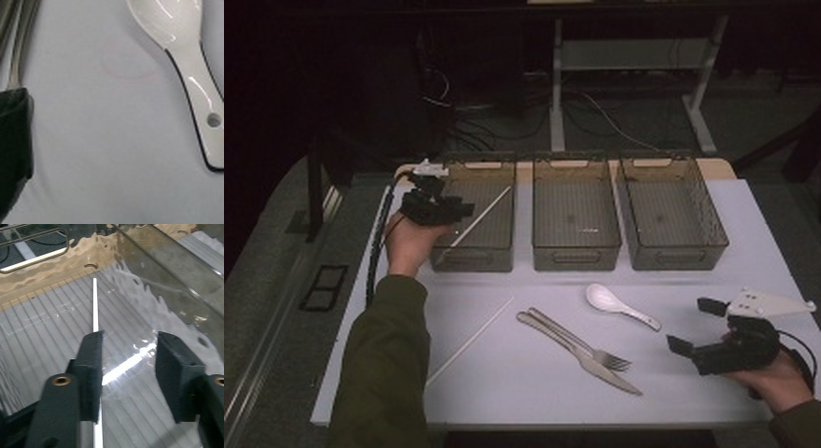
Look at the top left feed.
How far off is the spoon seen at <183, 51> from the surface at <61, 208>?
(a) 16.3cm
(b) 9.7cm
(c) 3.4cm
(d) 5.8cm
b

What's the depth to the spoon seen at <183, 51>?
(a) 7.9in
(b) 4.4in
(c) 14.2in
a

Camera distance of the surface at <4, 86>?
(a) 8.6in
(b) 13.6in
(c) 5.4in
a

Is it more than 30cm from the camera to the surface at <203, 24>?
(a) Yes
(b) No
b

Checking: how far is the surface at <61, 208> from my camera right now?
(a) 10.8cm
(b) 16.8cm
b

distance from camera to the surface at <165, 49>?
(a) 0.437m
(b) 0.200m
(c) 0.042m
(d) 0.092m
b

